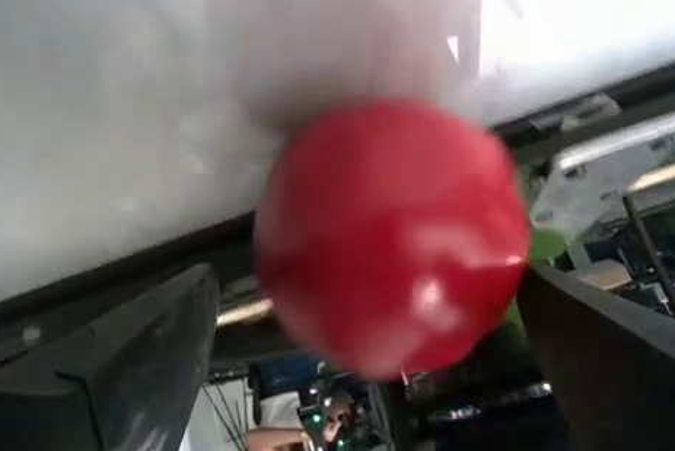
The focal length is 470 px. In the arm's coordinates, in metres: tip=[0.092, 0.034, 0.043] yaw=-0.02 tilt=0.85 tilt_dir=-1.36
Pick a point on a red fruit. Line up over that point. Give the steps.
Red fruit: pixel (392, 229)
Spot straight below the gripper: (318, 105)
Offset right in the picture ≈ 0.005 m
Offset up in the picture ≈ 0.018 m, after correcting for the viewing angle (in raw pixels, the point is below the landing spot)
Picture right, in the arm's axes = (cos(yaw), sin(yaw)) = (cos(-0.02), sin(-0.02)) = (1.000, -0.020)
Picture up, in the arm's axes = (-sin(yaw), cos(yaw)) = (0.020, 1.000)
Move = offset right × picture right + offset up × picture up = 0.005 × (1.000, -0.020) + 0.018 × (0.020, 1.000) = (0.005, 0.018) m
Goal = tip + move = (0.092, 0.034) + (0.005, 0.018) = (0.097, 0.052) m
Length of the move = √(0.005² + 0.018²) = 0.019 m
Lined up already (within 0.02 m)? 0.019 < 0.02, so yes
